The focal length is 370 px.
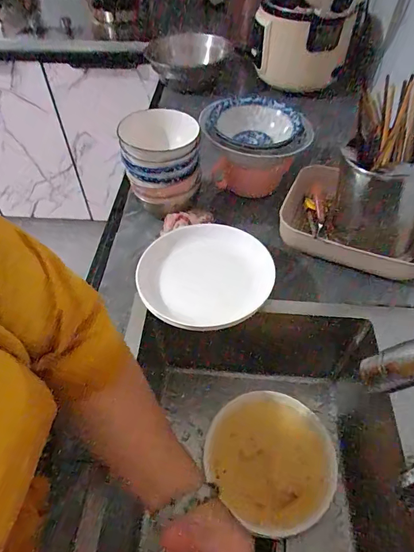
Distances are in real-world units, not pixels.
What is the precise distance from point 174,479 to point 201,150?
19.57 inches

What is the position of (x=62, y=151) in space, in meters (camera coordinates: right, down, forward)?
(-0.550, -0.476, 1.416)

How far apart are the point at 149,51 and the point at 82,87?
1.096 feet

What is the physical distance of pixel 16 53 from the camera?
1.221 metres

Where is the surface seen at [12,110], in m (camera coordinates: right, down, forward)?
(-0.680, -0.578, 1.295)

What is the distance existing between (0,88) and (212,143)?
1012mm

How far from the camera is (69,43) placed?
46.60 inches

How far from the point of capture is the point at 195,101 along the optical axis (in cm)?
97.1

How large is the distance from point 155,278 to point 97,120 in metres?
0.962

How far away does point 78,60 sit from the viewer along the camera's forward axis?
1.179 m

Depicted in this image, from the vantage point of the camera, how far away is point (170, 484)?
348mm

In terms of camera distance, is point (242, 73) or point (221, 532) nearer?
point (221, 532)

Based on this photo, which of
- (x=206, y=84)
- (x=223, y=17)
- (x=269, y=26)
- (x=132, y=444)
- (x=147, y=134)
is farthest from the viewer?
(x=223, y=17)

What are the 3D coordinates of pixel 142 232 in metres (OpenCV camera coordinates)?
(-0.120, -0.080, 0.688)

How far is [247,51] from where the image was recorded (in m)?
0.932

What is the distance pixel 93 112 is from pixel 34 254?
1153mm

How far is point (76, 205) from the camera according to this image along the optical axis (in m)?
1.667

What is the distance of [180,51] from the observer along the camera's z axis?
89.4cm

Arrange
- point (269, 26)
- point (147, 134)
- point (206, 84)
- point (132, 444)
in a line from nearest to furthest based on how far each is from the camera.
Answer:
point (132, 444), point (147, 134), point (269, 26), point (206, 84)

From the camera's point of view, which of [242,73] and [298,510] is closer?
[298,510]

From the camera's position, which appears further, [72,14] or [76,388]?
[72,14]

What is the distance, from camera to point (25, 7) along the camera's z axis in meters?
1.196

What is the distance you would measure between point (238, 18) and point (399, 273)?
82.8 centimetres
